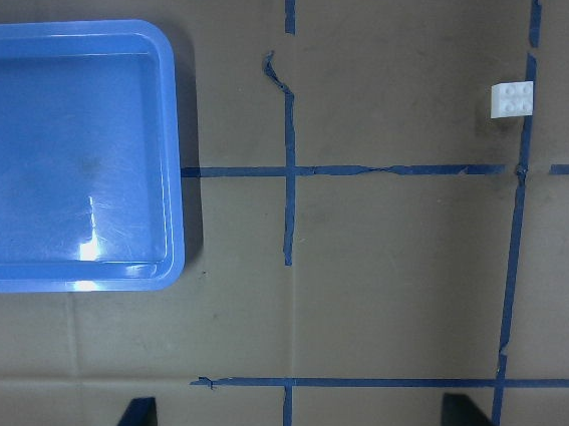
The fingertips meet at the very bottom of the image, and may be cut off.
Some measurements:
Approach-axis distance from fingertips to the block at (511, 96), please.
29.8 centimeters forward.
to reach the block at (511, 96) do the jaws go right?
yep
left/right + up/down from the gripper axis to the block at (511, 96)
22.6 centimeters right, then 16.6 centimeters up.
